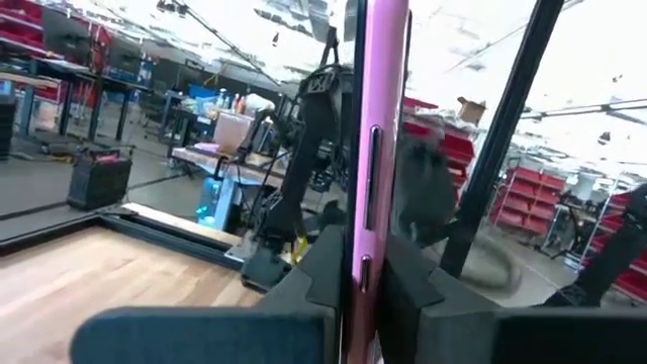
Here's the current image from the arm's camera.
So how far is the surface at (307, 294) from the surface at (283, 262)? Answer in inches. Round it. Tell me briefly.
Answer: I get 26 inches.
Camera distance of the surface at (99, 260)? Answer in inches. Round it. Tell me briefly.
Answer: Somewhere near 23 inches.
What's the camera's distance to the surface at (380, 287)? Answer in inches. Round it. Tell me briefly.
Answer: Roughly 3 inches from the viewpoint.
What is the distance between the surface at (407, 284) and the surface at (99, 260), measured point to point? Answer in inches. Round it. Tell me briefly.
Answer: Roughly 26 inches.
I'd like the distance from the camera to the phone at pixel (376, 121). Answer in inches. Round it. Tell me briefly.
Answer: Roughly 3 inches.
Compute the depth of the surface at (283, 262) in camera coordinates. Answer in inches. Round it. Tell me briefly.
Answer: Roughly 28 inches.
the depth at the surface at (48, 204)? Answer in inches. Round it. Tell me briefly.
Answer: The depth is 96 inches.
